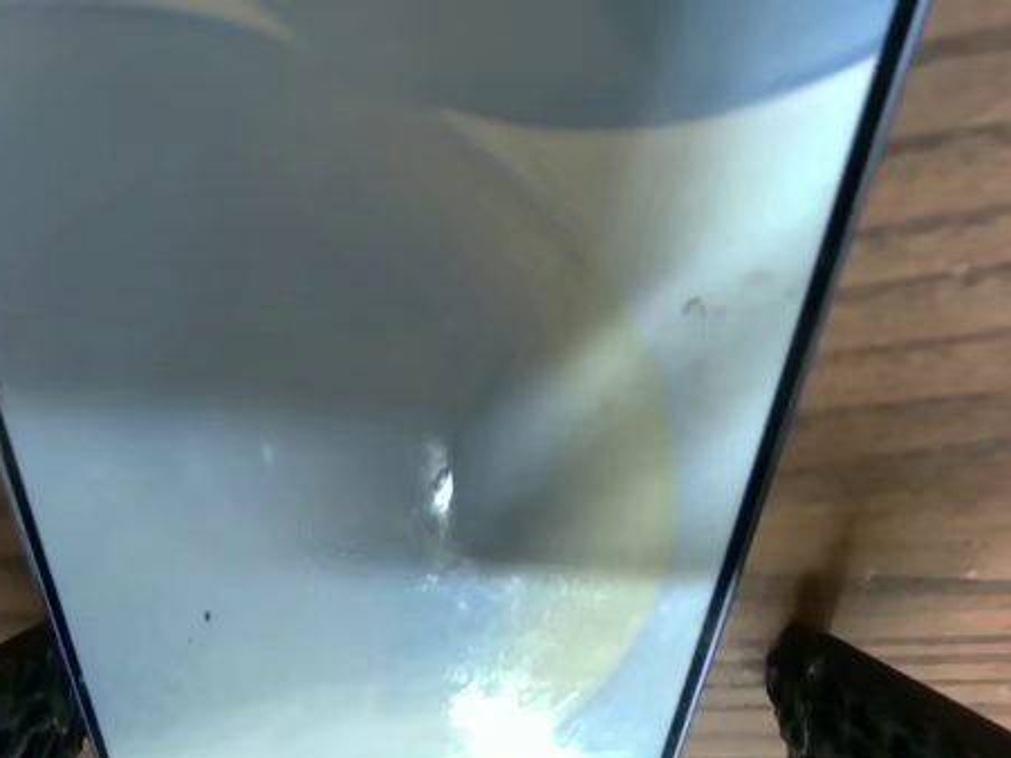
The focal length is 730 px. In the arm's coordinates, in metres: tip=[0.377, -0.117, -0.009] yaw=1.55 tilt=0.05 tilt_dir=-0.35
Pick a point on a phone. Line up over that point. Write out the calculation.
Phone: pixel (386, 254)
Going straight down, the gripper lands at: (434, 663)
Offset right in the picture ≈ -0.004 m
Offset up in the picture ≈ 0.056 m
Picture right, in the arm's axes = (cos(yaw), sin(yaw)) = (cos(1.55), sin(1.55)) = (0.021, 1.000)
Picture up, in the arm's axes = (-sin(yaw), cos(yaw)) = (-1.000, 0.021)
Move = offset right × picture right + offset up × picture up = -0.004 × (0.021, 1.000) + 0.056 × (-1.000, 0.021) = (-0.056, -0.003) m
Target = tip + move = (0.377, -0.117) + (-0.056, -0.003) = (0.321, -0.120) m
Distance to move = √((-0.056)² + (-0.003)²) = 0.056 m
Lined up before the move (within 0.02 m)? 0.056 ≥ 0.02, so no
